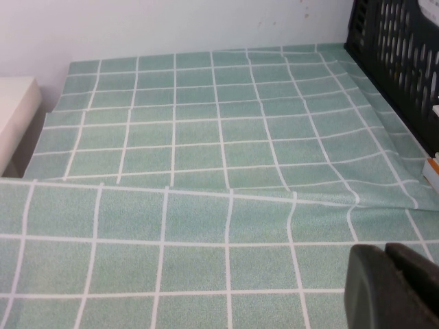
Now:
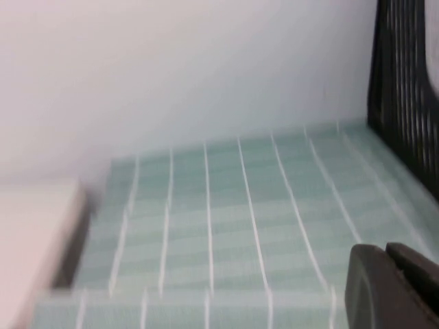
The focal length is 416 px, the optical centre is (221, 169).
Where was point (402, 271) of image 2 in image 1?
on the gripper
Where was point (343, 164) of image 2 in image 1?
[318, 85]
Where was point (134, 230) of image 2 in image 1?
[92, 130]
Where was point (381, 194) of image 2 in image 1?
[353, 114]
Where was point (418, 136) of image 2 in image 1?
[397, 59]
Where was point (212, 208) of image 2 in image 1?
[178, 115]
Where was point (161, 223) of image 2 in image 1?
[122, 125]
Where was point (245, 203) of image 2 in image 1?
[213, 113]
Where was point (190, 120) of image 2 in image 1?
[160, 25]
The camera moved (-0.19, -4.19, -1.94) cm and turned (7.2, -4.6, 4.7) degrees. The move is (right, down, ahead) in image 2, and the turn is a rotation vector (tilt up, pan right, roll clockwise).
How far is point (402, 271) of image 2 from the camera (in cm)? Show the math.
In image 1: it moves with the camera, so can't triangulate
Estimated depth ≈ 9.6 cm
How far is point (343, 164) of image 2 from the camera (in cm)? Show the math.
In image 1: (318, 85)
Lens distortion: small
Corrected for the turn = (318, 85) rotated by (-7.2, 4.6, -4.7) degrees = (347, 128)
Shift in y = 128 - 164 = -36 px
Pixels from centre = 128 - 169 = -41 px
Depth = (focal length × move down - pixels from centre × move ahead) / shift = (416 × (-4.19) - (-41) × (-1.94)) / (-36) = (-1743.04 - 79.54) / (-36) = -1822.58 / (-36) = 50.6 cm
